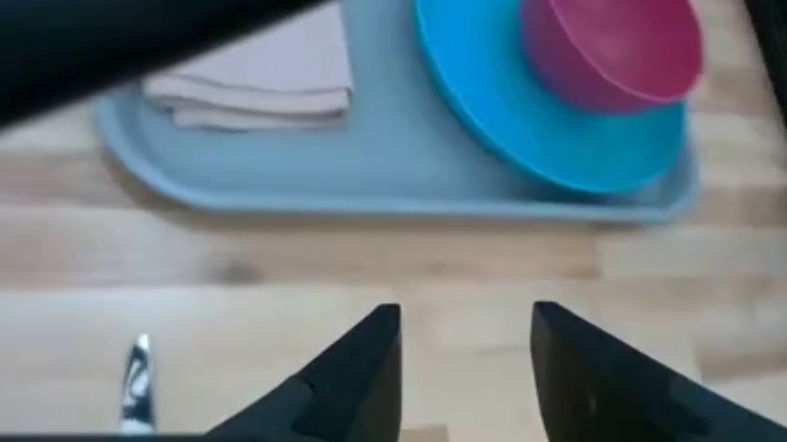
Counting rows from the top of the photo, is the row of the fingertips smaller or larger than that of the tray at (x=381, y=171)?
The row number is larger for the fingertips.

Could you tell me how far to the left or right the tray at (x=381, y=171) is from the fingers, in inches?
Approximately 1.5 inches to the left.

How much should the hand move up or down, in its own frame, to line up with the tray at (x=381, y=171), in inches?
It's 1.6 inches down in the gripper's frame.

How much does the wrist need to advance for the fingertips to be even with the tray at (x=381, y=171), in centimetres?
28.4 centimetres ahead.

